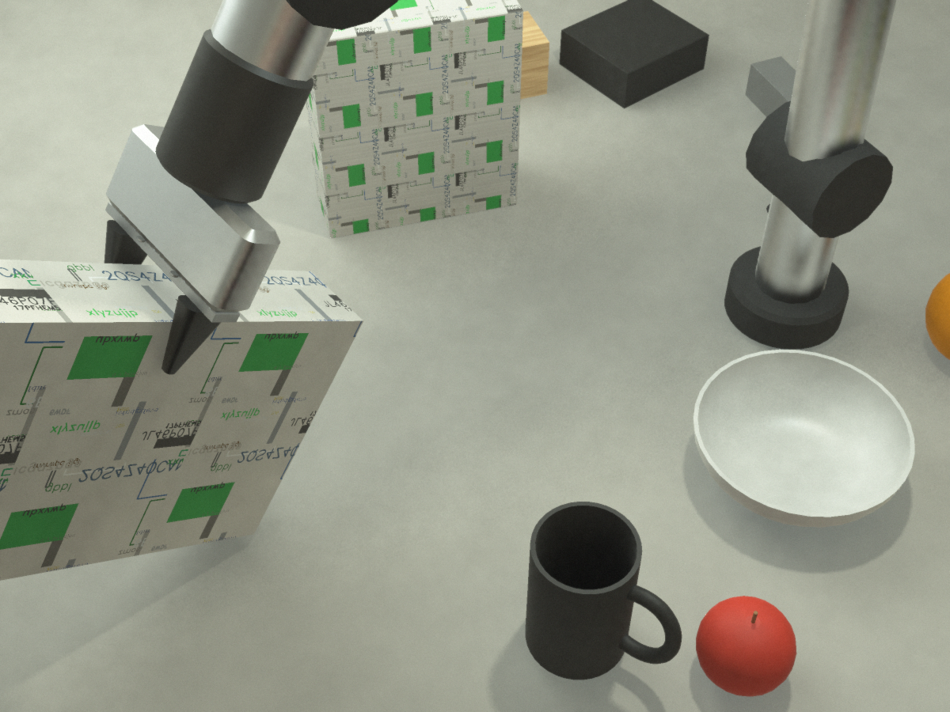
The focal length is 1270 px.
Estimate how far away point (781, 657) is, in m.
0.76
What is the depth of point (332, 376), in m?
0.81
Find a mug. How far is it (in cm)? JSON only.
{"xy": [585, 617], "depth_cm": 74.8}
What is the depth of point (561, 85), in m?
1.24
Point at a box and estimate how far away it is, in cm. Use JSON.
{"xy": [418, 115], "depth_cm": 102.1}
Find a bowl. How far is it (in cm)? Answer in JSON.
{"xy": [803, 437], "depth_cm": 93.3}
